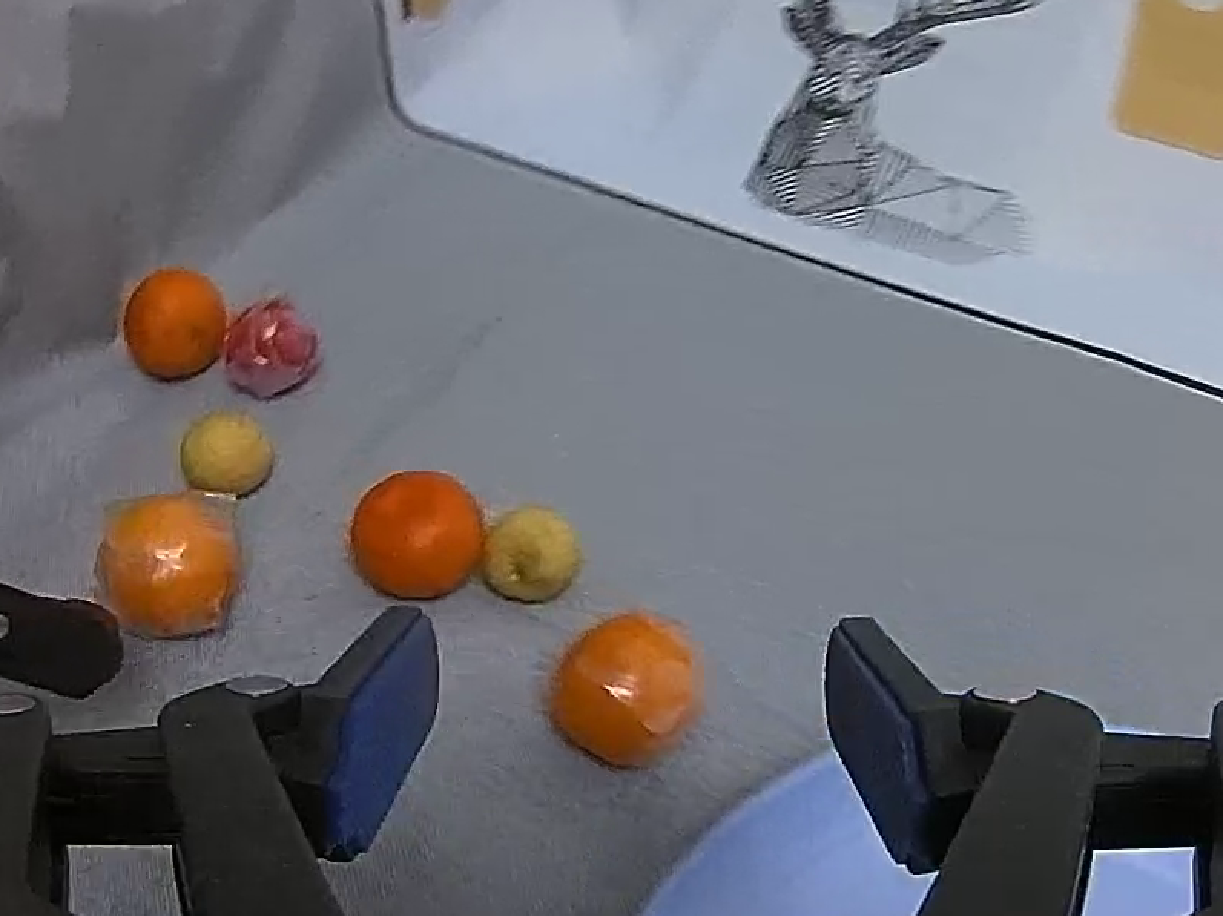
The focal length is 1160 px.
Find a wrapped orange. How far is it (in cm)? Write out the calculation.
Pixel: (628, 688)
Edge pixels: (570, 746), (683, 634)
Span in the image = √((683 - 570)² + (746 - 634)²) = 159 px
Physical span ≈ 3.9 cm
Distance from the camera = focal length × physical span / span in the image = 1160 × 3.9 / 159 = 28.5 cm
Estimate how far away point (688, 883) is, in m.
0.226
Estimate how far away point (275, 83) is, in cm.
43.5
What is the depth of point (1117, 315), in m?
0.438
